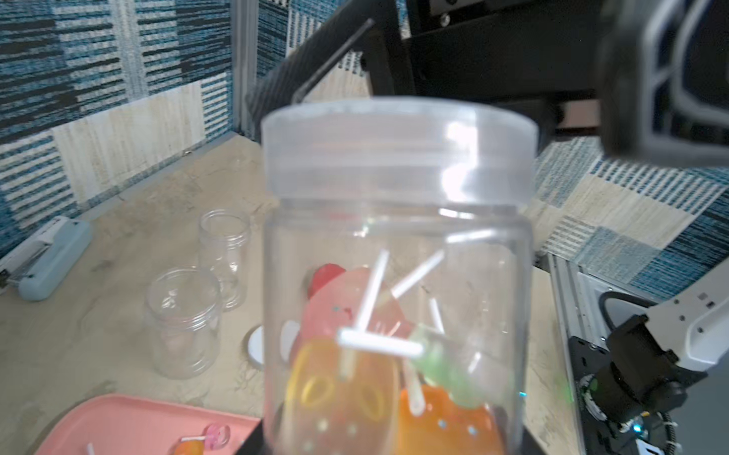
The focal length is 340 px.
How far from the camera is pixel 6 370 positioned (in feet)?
1.150

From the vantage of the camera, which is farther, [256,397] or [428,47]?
[256,397]

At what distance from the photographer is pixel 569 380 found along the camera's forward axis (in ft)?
1.505

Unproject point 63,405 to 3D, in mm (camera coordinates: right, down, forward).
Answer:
(-275, 154, 338)

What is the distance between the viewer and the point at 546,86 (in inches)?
4.13

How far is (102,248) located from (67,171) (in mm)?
117

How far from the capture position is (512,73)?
0.110 metres

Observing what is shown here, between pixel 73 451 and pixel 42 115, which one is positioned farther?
pixel 42 115

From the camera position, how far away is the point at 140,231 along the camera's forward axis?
1.651 ft

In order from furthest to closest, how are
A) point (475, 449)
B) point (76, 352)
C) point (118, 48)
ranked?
1. point (118, 48)
2. point (76, 352)
3. point (475, 449)

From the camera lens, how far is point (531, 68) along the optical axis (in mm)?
106

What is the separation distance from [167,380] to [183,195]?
293mm

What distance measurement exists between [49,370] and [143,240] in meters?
0.177

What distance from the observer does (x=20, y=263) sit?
0.408 meters

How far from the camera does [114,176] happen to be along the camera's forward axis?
1.841 ft

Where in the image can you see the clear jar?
[398, 300]

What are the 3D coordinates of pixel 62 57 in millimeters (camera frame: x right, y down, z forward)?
(-358, -191, 437)

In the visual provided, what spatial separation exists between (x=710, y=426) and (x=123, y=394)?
754mm
